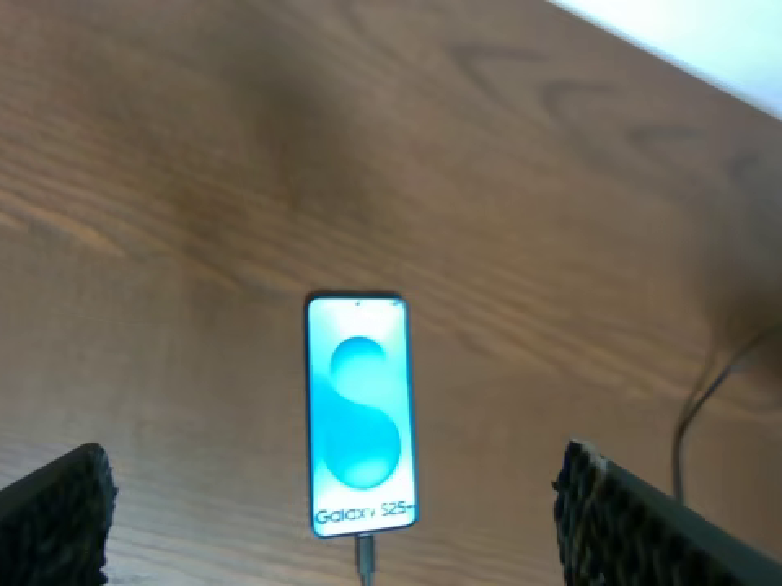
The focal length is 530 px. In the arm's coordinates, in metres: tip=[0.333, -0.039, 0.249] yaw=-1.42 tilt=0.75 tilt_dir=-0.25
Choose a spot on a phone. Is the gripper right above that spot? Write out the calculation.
Phone: pixel (357, 323)
Spot straight below the gripper: (200, 431)
Error right in the image: about 0.101 m
Error up in the image: about 0.073 m
Image right, in the arm's axes = (cos(yaw), sin(yaw)) = (cos(-1.42), sin(-1.42)) = (0.150, -0.989)
Image up, in the arm's axes = (-sin(yaw), cos(yaw)) = (0.989, 0.150)
Move = error right * image right + error up * image up = 0.101 * (0.150, -0.989) + 0.073 * (0.989, 0.150) = (0.087, -0.089) m
New position = tip + move = (0.333, -0.039) + (0.087, -0.089) = (0.420, -0.128) m
Length of the move = sqrt(0.087^2 + (-0.089)^2) = 0.124 m
Lined up (within 0.02 m)? 0.124 >= 0.02, so no
